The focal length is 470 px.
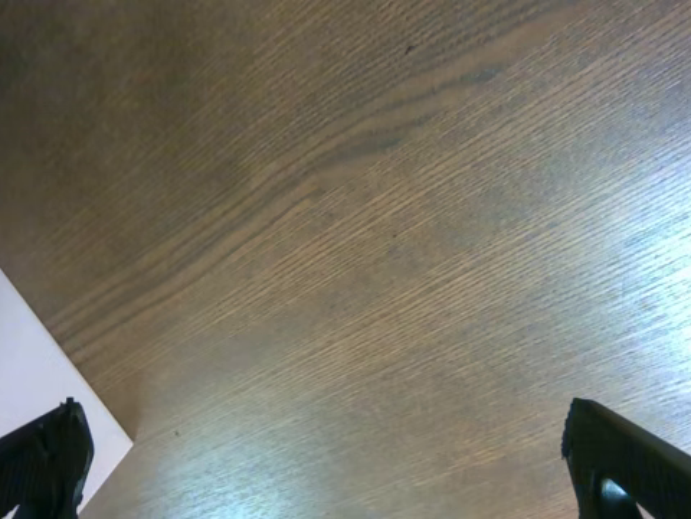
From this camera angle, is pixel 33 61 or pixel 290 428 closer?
pixel 33 61

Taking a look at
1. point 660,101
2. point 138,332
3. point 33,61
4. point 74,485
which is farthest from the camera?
point 138,332

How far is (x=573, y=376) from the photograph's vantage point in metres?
0.254

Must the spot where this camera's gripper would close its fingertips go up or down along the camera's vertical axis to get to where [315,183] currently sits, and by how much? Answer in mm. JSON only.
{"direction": "up", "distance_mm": 73}

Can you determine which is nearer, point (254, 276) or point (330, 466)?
point (254, 276)

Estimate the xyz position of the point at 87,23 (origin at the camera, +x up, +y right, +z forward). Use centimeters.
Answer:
(11.9, -13.1, 22.6)

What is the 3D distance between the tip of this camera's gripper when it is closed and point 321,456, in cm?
21.7

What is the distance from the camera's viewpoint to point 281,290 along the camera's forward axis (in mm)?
259

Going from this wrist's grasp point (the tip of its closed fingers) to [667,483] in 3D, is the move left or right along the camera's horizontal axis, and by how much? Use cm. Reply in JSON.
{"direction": "right", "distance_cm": 5.2}

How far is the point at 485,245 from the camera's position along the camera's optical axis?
9.32 inches

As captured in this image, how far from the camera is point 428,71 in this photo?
0.704 ft

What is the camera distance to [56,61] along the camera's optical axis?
0.234m

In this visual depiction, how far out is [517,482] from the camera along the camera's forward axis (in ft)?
0.918

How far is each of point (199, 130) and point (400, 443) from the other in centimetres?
21.2

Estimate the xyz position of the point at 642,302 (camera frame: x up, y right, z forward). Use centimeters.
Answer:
(-2.1, 14.5, 23.6)

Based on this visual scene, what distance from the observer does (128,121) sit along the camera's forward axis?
24.0cm

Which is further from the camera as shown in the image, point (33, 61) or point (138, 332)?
point (138, 332)

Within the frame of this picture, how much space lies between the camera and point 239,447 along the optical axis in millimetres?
300

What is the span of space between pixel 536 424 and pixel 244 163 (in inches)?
8.41

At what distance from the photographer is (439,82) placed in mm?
215

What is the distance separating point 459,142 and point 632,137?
74mm

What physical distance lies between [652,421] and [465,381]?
0.098 m

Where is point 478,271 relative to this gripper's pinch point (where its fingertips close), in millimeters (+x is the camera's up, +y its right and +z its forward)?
(28, 73, 147)

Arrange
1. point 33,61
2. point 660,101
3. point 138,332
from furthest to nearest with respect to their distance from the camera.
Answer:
point 138,332, point 33,61, point 660,101

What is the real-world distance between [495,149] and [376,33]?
76 mm

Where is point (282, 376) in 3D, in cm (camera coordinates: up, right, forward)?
(-7.0, -3.8, 27.8)

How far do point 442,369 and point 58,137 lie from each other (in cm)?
24.9
